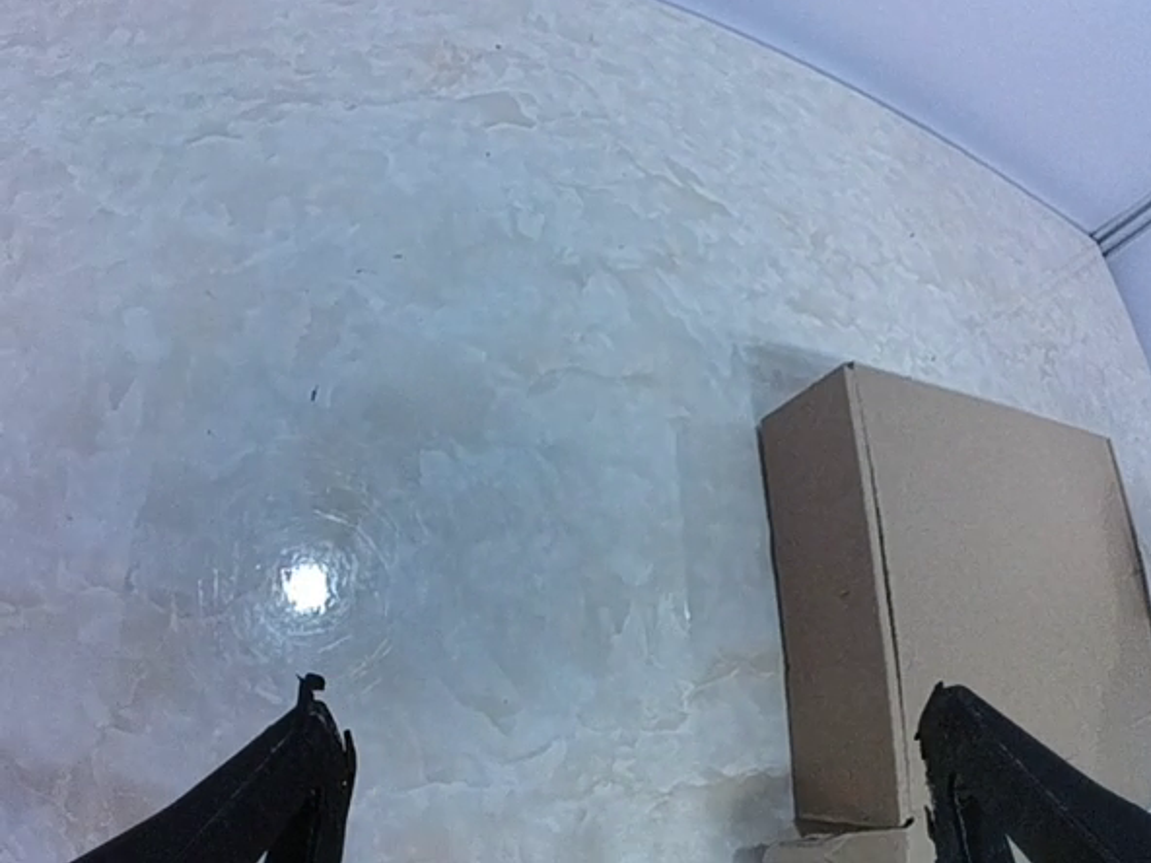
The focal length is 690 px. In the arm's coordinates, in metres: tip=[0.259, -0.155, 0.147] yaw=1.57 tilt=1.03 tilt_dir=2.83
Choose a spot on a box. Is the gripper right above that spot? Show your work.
Box: pixel (957, 539)
Spot straight below the gripper: (440, 738)
Offset right in the picture: about 0.193 m
Offset up in the picture: about 0.072 m
Picture right, in the arm's axes = (cos(yaw), sin(yaw)) = (cos(1.57), sin(1.57)) = (0.001, 1.000)
Picture up, in the arm's axes = (-sin(yaw), cos(yaw)) = (-1.000, 0.001)
Move = offset right * picture right + offset up * picture up = 0.193 * (0.001, 1.000) + 0.072 * (-1.000, 0.001) = (-0.072, 0.193) m
Target = tip + move = (0.259, -0.155) + (-0.072, 0.193) = (0.187, 0.038) m
Length of the move = sqrt((-0.072)^2 + 0.193^2) = 0.206 m
Lined up (within 0.02 m)? 0.206 >= 0.02, so no
